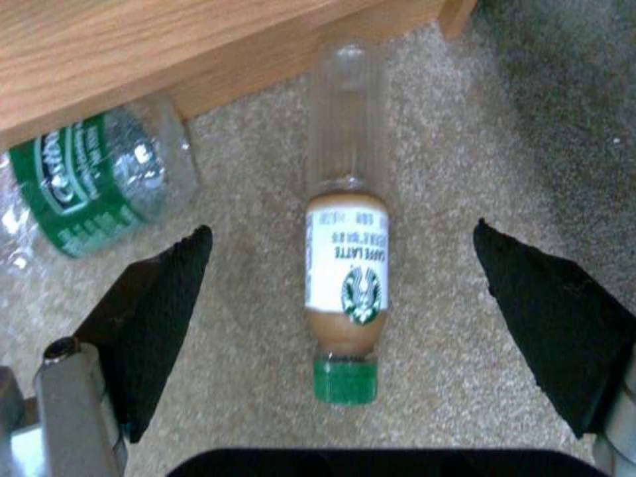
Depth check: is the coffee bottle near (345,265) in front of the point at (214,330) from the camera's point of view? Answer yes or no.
Yes

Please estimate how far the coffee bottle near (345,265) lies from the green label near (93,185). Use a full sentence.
The distance from the coffee bottle near (345,265) to the green label near (93,185) is 14.7 cm.

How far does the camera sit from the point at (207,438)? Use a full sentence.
Along the camera's viewing axis, the point at (207,438) is 22.2 cm out.

